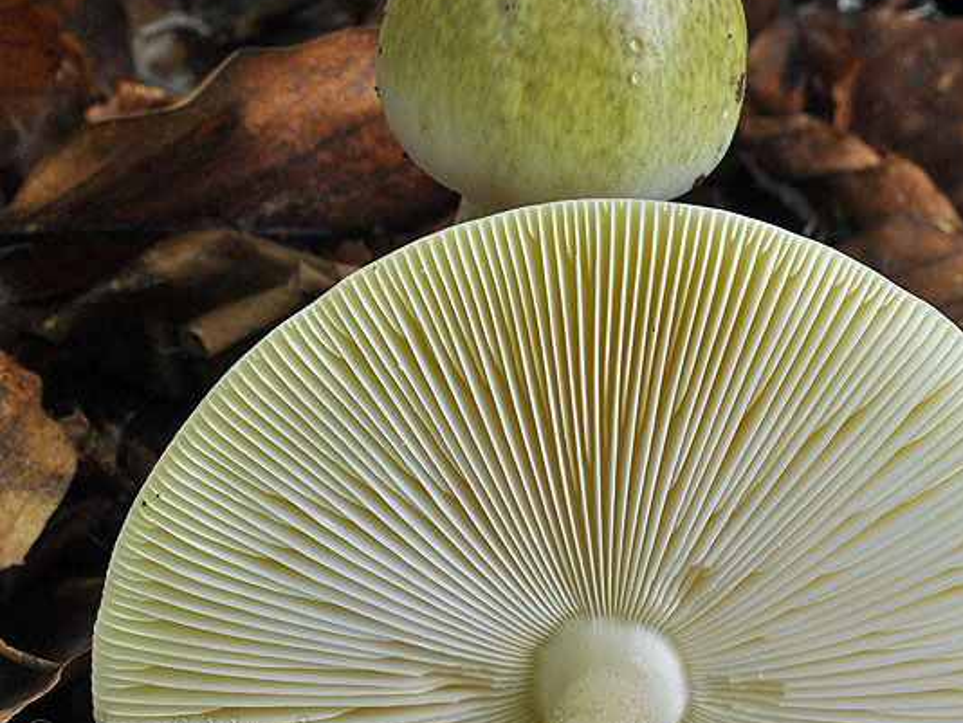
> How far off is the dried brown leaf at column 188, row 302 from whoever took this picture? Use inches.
8.2
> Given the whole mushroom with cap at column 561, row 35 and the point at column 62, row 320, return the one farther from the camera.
point at column 62, row 320
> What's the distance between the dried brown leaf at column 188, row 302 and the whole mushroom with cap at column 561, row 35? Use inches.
2.5
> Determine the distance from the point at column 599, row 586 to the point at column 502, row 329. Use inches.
1.1
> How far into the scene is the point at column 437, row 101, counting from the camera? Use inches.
6.9
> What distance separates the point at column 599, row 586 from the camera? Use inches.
6.7
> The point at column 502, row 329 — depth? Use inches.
6.3
